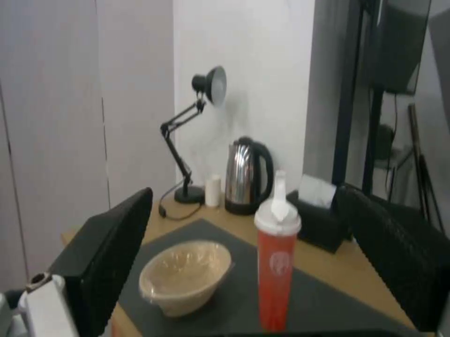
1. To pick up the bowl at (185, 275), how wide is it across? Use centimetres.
15.3
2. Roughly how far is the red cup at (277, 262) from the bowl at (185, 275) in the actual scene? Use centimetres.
24.6
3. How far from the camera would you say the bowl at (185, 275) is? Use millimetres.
557
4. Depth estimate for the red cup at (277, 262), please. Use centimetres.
42.3
